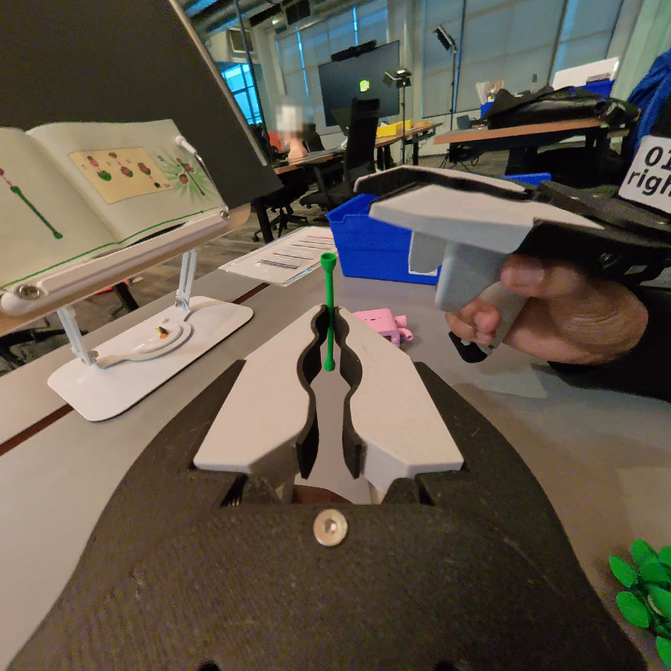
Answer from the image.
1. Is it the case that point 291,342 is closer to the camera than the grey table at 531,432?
Yes.
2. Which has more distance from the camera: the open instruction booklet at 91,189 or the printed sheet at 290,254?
The printed sheet is deeper.
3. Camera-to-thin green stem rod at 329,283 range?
I'd say 122 mm.
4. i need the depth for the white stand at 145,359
The camera is 352 mm from the white stand at 145,359.
